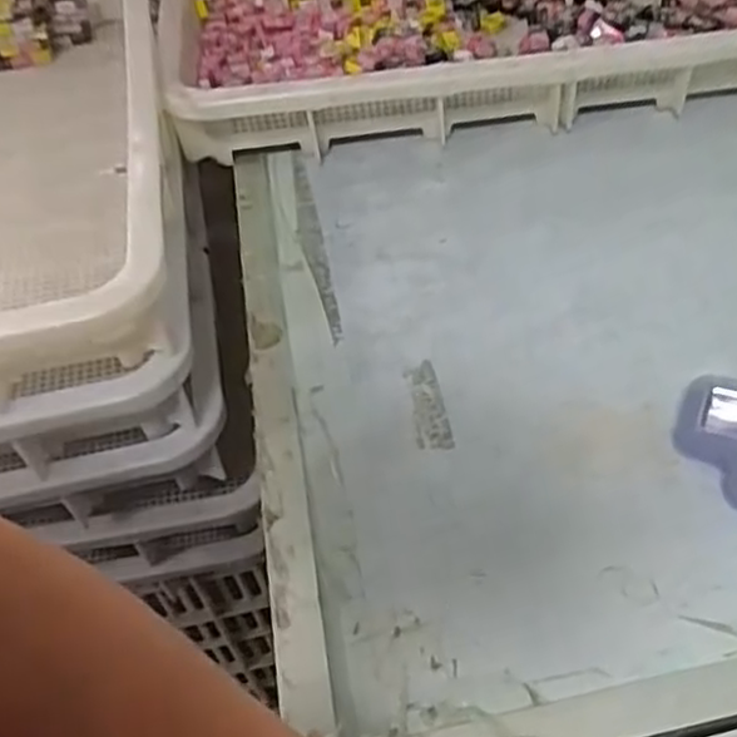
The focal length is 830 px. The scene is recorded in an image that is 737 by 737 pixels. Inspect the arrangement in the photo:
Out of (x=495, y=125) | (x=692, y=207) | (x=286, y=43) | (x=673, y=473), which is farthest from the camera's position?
(x=286, y=43)

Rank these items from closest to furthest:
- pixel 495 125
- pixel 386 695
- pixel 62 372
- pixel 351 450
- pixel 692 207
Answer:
pixel 386 695 < pixel 351 450 < pixel 62 372 < pixel 692 207 < pixel 495 125

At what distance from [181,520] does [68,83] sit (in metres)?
0.402

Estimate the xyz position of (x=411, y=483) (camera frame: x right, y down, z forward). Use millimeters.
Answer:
(25, 66, 465)

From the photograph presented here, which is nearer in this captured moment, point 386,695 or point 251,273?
point 386,695

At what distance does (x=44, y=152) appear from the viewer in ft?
2.253

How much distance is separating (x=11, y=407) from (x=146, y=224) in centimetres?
13.9

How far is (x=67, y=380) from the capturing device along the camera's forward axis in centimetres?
55.2

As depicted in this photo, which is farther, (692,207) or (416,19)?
(416,19)

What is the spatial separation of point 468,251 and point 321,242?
11.2 cm

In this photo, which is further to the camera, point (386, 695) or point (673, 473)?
point (673, 473)

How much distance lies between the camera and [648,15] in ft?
2.508

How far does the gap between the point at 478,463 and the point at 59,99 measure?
51.3 centimetres

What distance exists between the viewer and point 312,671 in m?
0.391

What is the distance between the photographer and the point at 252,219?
674mm

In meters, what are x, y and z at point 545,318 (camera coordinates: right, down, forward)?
(0.119, -0.032, 0.545)

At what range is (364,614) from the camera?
409 millimetres

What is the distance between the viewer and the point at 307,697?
38.1cm

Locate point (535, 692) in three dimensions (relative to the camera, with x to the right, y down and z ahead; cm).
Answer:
(7.8, 15.2, 36.8)

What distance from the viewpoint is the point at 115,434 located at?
1.915 feet

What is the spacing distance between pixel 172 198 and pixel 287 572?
33.9 centimetres

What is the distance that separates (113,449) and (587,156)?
43.0 cm

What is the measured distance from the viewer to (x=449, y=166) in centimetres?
69.7
